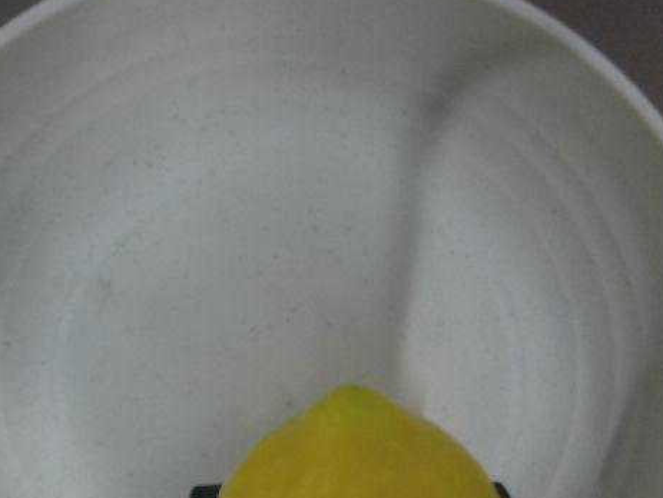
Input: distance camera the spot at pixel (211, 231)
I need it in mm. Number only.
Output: 156
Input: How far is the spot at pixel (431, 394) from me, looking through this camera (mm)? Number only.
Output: 166
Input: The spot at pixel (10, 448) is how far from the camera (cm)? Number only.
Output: 16.1
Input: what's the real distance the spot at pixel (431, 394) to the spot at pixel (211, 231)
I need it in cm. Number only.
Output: 6.8
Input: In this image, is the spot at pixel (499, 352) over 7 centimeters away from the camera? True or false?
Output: true
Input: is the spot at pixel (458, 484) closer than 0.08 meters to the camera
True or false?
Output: false
